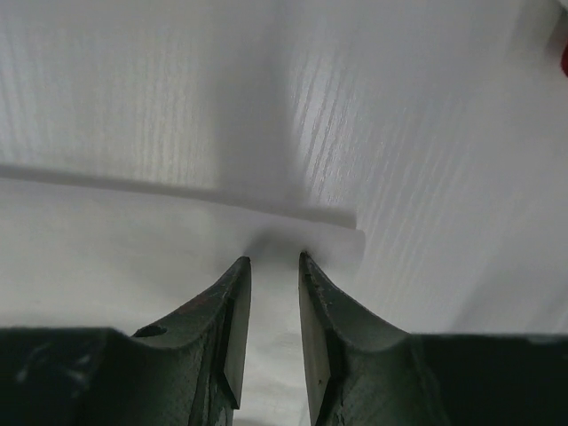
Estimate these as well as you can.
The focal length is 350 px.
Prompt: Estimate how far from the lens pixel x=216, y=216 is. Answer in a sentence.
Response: Its depth is about 143 millimeters.

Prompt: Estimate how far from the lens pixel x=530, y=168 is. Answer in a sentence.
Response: Its depth is about 149 millimeters.

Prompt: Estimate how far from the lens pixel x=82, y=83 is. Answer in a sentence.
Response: Its depth is about 113 millimeters.

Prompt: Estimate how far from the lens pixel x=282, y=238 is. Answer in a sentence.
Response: Its depth is about 151 millimeters.

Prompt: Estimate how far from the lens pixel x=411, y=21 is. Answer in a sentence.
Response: Its depth is about 116 millimeters.

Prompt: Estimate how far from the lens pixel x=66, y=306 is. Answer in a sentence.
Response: Its depth is about 156 millimeters.

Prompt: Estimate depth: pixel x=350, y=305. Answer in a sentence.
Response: The camera is 92 millimeters from pixel x=350, y=305.

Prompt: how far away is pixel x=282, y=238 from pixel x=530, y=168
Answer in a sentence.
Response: That's roughly 112 millimeters.

